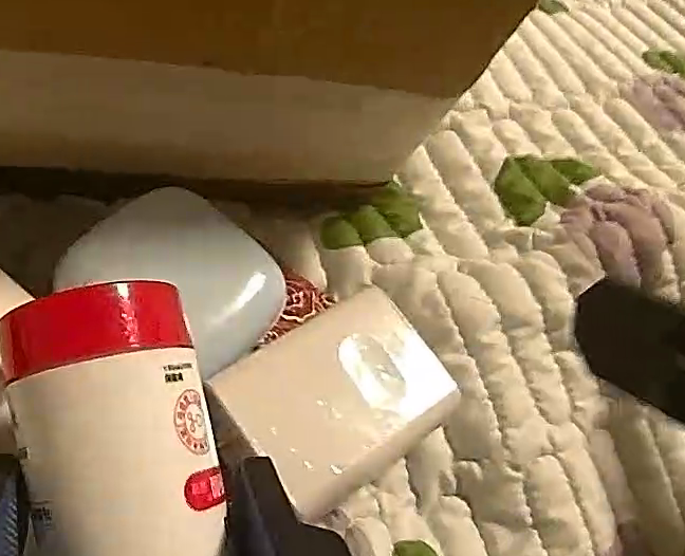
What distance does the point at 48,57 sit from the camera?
12.1 centimetres

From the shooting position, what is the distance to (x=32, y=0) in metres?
0.11

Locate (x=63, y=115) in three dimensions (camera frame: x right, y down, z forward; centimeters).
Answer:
(-6.3, -3.9, 13.8)

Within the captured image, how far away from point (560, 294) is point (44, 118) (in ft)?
0.51

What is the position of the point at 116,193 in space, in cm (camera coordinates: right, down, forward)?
(-6.4, -2.5, 17.8)

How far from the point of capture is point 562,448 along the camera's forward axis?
0.586ft

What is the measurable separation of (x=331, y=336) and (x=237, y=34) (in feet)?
0.23

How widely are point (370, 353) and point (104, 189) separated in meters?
0.09

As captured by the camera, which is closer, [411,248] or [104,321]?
[104,321]

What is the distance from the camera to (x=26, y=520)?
0.10 metres

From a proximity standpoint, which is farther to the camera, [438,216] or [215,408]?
[438,216]

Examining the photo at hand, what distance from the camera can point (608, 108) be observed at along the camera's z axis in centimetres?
25.9

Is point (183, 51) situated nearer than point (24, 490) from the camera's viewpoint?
No

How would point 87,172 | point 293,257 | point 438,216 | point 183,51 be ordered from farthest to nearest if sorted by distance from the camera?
point 438,216, point 293,257, point 87,172, point 183,51

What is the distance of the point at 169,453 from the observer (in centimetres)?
9.9

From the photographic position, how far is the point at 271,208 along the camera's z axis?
202 millimetres

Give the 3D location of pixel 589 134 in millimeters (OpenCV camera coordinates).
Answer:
(104, -56, 248)

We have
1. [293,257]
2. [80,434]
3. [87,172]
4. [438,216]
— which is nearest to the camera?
[80,434]

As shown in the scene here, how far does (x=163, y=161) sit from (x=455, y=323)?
9.3 centimetres

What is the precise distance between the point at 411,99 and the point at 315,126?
0.087 feet

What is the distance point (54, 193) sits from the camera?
0.17m

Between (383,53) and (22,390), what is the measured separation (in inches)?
4.25

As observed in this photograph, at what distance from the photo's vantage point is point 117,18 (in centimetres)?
11.8
